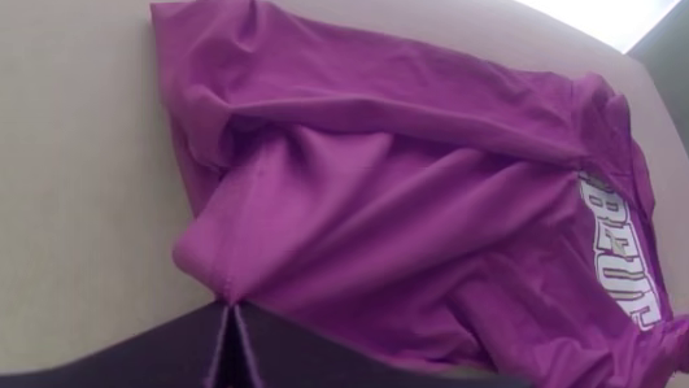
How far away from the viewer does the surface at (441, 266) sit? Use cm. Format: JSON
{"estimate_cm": 26.4}
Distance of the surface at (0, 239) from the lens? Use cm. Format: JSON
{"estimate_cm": 17.4}
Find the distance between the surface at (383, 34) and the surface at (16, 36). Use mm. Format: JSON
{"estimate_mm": 275}
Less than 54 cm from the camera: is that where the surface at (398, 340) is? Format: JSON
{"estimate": true}
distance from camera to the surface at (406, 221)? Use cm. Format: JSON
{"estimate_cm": 25.1}
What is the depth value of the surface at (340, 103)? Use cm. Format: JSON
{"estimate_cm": 24.9}
